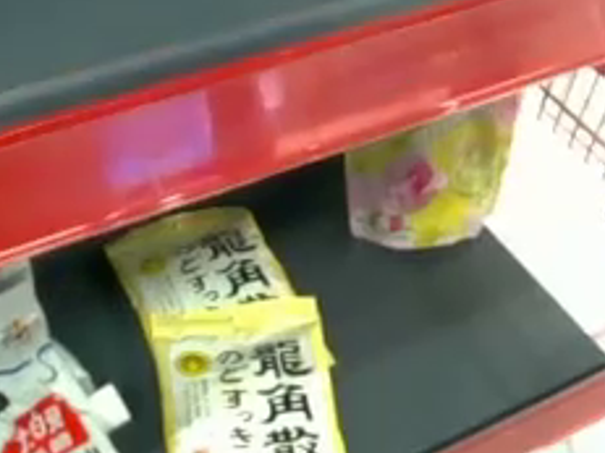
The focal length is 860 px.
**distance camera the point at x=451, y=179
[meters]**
0.757 m

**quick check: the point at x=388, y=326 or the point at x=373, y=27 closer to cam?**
The point at x=373, y=27

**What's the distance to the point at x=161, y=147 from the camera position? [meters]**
0.275 m

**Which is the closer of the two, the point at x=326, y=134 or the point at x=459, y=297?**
The point at x=326, y=134

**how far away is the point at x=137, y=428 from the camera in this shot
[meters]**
0.637 m

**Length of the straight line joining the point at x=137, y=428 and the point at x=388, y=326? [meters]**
0.227 m

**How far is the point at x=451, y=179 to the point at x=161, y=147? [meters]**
0.512 m

